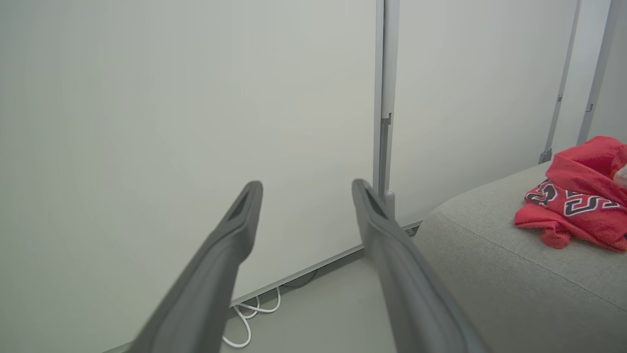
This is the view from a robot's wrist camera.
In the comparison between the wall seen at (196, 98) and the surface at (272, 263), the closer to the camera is the wall seen at (196, 98).
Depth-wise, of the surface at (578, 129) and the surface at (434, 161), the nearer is the surface at (434, 161).
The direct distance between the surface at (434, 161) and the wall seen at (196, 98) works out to 0.795 metres.
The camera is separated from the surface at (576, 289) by 0.294 metres.
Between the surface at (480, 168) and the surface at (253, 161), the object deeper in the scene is the surface at (480, 168).
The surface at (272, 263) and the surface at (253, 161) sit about 0.301 metres from each other.
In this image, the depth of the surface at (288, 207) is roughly 0.638 metres.
